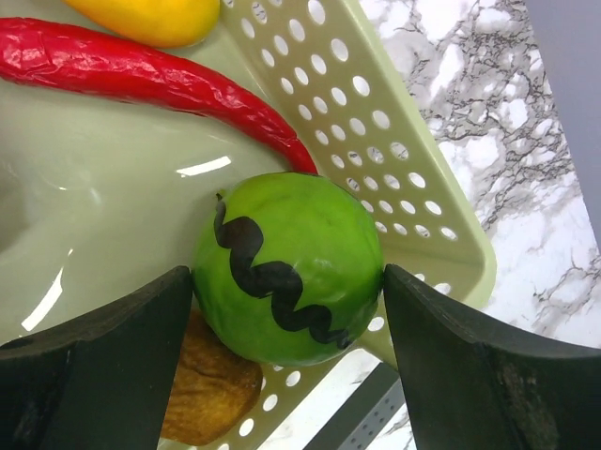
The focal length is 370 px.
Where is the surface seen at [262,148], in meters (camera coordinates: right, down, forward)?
(-0.021, -0.041, 0.192)

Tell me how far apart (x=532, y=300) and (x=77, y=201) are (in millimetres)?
326

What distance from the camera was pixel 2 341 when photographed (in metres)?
0.156

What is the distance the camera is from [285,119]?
193 millimetres

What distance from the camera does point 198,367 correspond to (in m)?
0.146

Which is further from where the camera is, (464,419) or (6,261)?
(6,261)

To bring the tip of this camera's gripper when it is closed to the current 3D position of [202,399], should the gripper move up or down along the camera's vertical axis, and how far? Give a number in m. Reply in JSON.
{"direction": "down", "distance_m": 0.050}

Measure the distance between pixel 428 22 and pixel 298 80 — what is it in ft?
0.407

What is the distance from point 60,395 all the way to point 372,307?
100 mm

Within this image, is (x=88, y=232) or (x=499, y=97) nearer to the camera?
(x=88, y=232)

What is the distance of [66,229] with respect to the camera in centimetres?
16.2

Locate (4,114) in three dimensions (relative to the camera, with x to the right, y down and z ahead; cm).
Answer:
(-12.2, -4.6, 14.9)

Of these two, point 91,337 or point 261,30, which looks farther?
point 261,30

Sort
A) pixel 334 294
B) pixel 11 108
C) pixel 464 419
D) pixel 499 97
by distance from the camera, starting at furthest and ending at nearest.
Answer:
pixel 499 97 > pixel 11 108 > pixel 334 294 > pixel 464 419

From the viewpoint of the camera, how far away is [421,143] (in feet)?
0.446

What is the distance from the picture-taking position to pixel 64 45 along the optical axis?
0.434ft

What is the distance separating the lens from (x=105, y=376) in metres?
0.083

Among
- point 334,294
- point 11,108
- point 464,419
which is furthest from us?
point 11,108

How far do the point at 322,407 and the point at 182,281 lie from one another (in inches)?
5.51

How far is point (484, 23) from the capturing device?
24.9 cm

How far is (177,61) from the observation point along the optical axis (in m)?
0.149

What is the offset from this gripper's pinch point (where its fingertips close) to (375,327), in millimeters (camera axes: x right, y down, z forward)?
(39, 26, 17)

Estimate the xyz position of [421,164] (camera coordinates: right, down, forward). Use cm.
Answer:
(4.6, -2.4, 14.3)

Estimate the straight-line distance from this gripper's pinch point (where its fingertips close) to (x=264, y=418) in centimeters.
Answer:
6.9

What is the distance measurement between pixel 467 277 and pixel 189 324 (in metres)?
0.119

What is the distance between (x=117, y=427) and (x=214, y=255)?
0.058m

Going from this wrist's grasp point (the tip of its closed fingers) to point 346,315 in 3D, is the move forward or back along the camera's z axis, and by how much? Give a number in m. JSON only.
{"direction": "back", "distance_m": 0.020}
